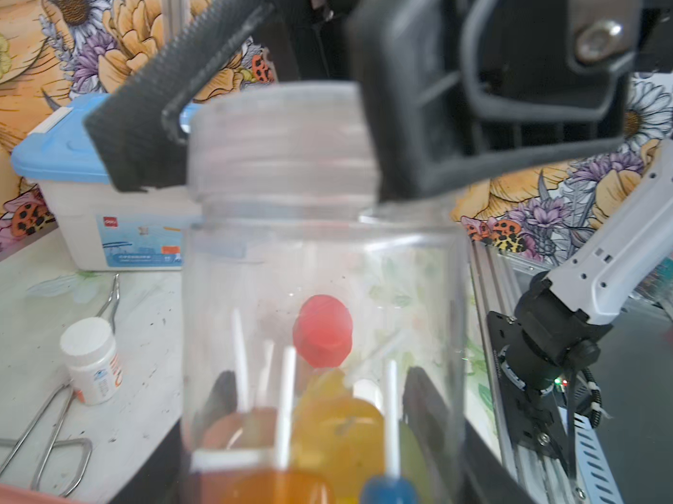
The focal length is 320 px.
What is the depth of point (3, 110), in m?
0.458
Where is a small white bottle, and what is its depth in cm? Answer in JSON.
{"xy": [86, 342], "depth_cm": 31.5}
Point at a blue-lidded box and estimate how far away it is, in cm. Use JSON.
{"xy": [121, 229], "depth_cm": 44.1}
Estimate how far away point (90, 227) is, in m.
0.432
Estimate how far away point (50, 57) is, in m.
0.498
